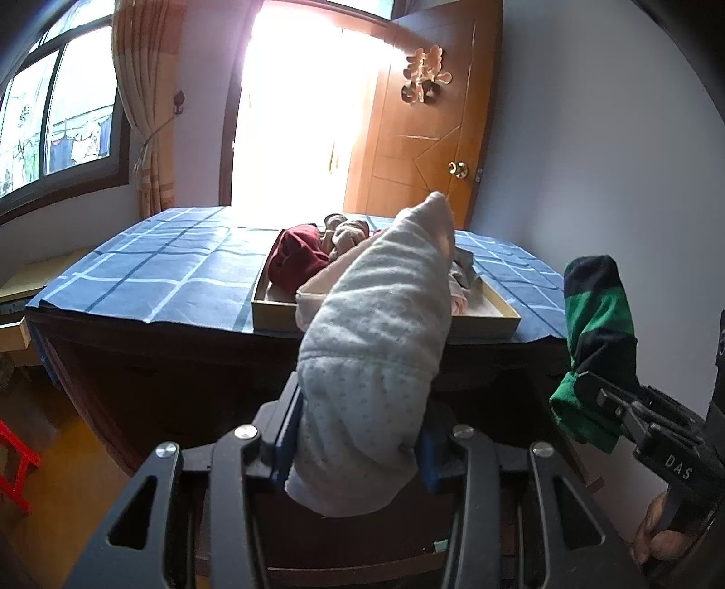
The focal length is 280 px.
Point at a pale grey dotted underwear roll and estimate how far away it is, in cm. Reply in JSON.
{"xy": [376, 363], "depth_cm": 8.4}
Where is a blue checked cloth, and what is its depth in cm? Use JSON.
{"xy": [159, 267], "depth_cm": 33.8}
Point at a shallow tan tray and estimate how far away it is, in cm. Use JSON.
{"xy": [281, 313], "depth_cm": 25.3}
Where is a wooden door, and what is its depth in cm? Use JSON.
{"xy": [435, 136], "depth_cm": 99.0}
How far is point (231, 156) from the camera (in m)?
1.135
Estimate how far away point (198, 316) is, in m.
0.255
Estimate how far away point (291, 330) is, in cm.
26.4
